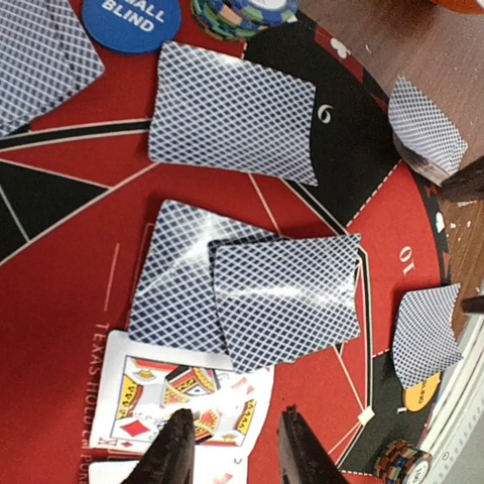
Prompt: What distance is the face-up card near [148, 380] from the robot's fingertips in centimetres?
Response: 6cm

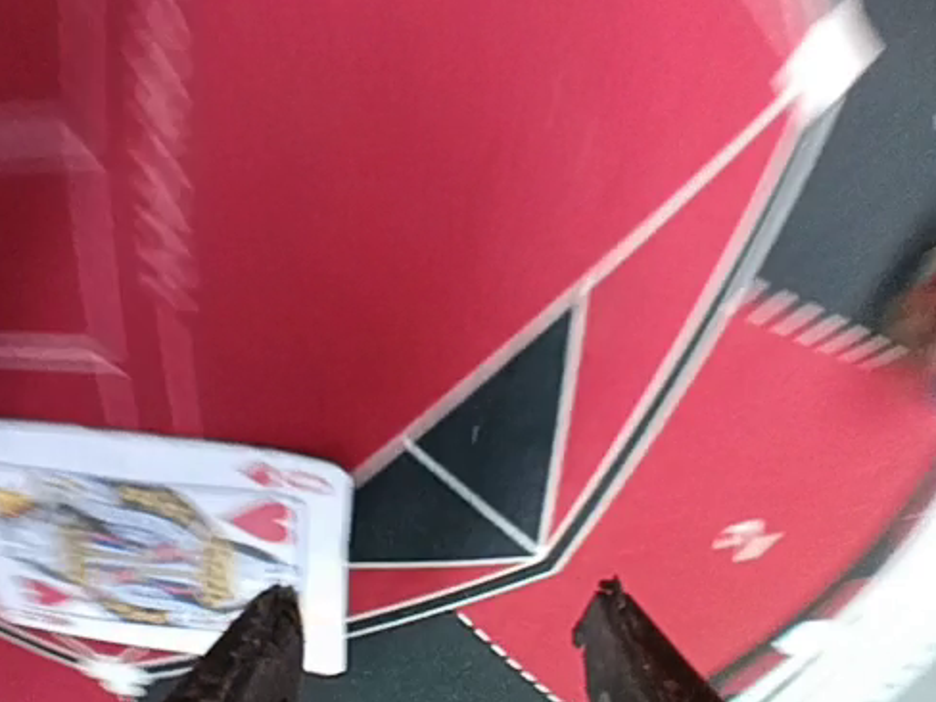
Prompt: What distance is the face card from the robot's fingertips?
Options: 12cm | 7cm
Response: 7cm

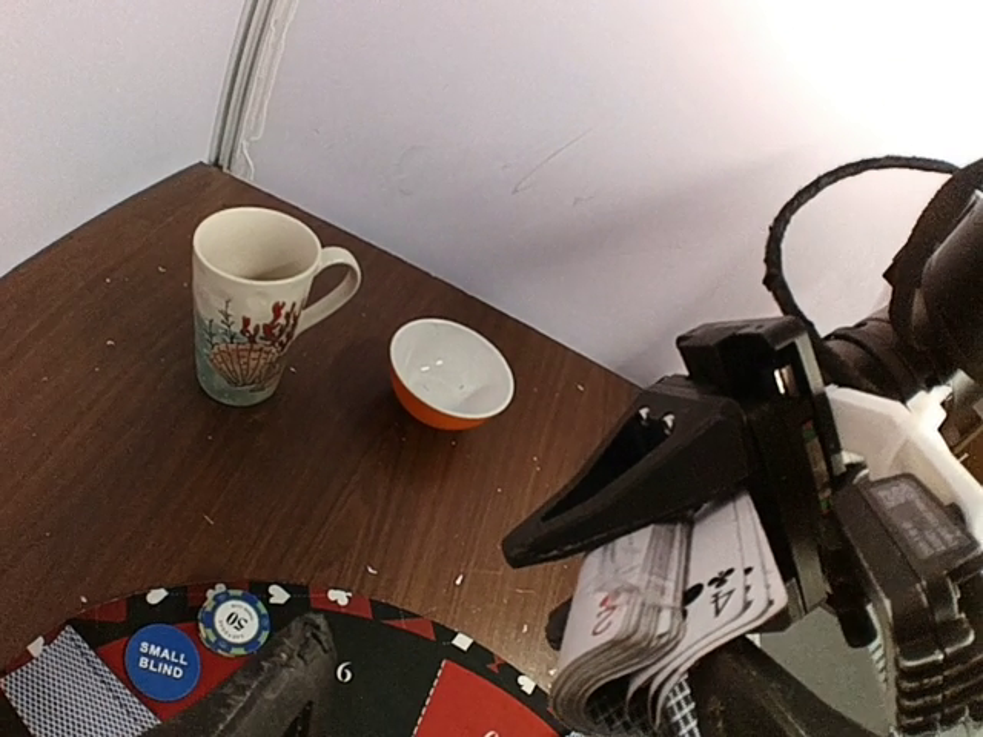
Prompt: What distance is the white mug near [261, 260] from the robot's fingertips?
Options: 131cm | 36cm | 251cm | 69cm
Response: 36cm

